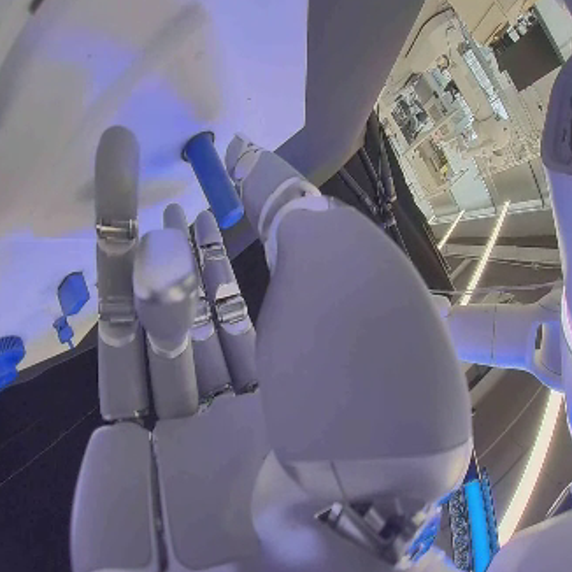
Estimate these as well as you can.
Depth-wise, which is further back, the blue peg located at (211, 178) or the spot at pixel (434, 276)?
The more distant is the spot at pixel (434, 276).
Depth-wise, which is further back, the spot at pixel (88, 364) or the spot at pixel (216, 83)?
The more distant is the spot at pixel (88, 364).
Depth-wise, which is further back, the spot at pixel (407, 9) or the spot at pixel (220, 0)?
The more distant is the spot at pixel (407, 9).
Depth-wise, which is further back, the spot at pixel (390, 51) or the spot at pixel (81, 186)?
The more distant is the spot at pixel (390, 51).
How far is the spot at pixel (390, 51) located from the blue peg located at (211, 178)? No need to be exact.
Looks like 9 inches.
